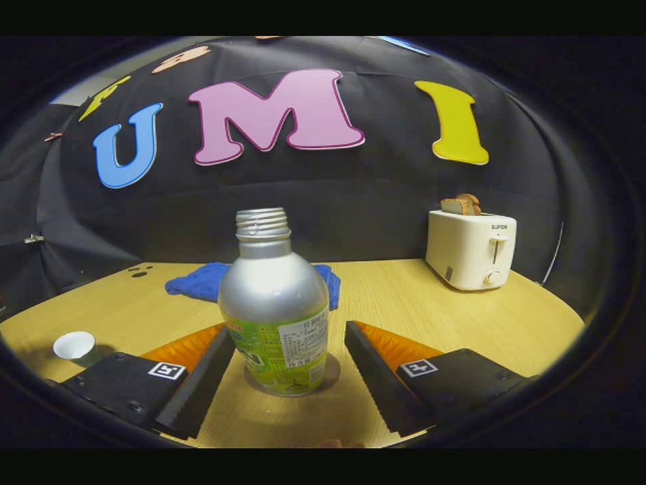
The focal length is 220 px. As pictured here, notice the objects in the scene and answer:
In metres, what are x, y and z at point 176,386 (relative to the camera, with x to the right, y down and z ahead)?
(-0.052, 0.061, 0.051)

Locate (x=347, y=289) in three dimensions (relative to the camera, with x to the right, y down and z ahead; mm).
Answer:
(44, 90, 371)

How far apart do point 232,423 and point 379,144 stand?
57.4 cm

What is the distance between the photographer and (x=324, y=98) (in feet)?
1.33

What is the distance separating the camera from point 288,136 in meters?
0.44

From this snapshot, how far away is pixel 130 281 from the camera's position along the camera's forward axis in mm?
424

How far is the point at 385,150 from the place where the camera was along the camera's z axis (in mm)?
454

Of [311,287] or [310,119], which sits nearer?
[311,287]

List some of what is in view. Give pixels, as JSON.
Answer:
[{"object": "water bottle", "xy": [274, 309]}]

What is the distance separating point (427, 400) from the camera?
0.05 metres

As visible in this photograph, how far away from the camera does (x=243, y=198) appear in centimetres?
50.2

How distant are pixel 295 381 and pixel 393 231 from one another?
465mm

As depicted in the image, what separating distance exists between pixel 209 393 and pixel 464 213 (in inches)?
18.42

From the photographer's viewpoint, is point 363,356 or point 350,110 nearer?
point 363,356

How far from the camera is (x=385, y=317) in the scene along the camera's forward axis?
0.27 metres

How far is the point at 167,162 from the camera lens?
17.83 inches

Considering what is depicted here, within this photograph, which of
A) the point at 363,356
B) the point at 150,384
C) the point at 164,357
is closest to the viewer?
the point at 150,384

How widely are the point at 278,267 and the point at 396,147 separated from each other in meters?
0.47
